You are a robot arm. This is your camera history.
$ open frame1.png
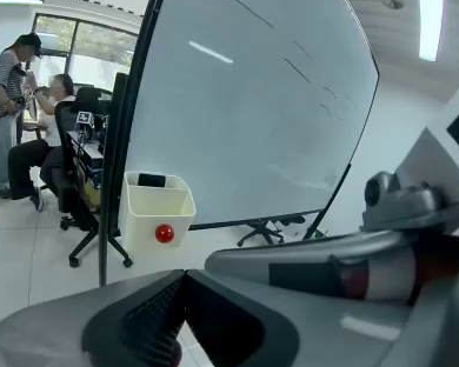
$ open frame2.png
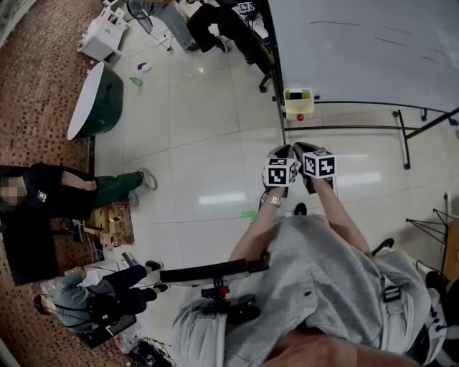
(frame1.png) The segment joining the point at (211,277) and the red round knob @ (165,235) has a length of 25.1 cm.
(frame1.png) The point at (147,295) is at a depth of 6.5 cm.
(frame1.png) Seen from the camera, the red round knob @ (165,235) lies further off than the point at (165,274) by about 22.4 cm.
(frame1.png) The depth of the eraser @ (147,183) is 34.5 cm.
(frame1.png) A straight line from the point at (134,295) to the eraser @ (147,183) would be 31.6 cm long.
